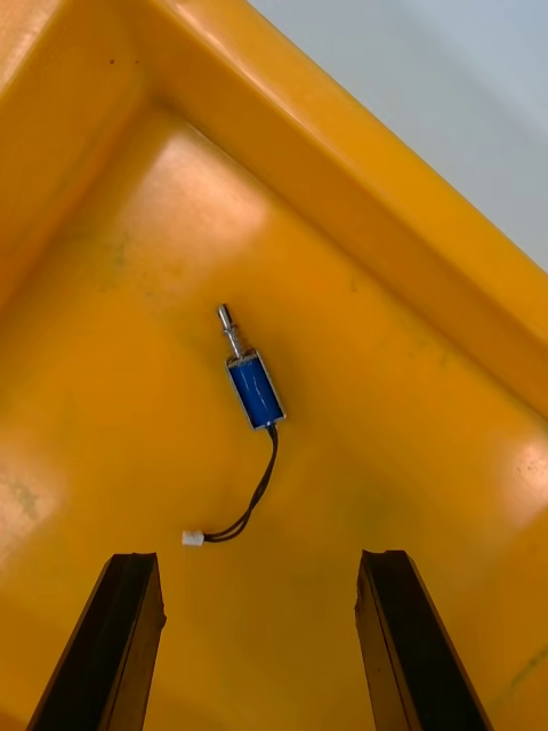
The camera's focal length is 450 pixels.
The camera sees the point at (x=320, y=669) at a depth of 21.9cm.
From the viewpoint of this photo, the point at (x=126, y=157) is 17.6cm away.
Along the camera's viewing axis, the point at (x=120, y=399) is 19.1cm out.
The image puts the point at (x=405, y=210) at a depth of 12.0cm.
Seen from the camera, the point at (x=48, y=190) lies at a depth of 15.7cm.
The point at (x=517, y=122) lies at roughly 18.4cm from the camera.
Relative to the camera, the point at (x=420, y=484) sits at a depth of 20.5cm.
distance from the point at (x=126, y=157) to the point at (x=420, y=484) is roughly 18.9cm
